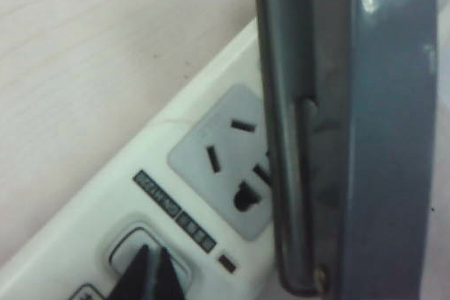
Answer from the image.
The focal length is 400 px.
- Suppose a toss meant for the power strip at x=124, y=208 hit the stapler at x=353, y=85 instead. Did it go wide to the right or left of the target, as seen by the camera?
- right
- Which direction, right or left, should a viewer glance to move from the stapler at x=353, y=85 over to the power strip at x=124, y=208 in this picture?
- left
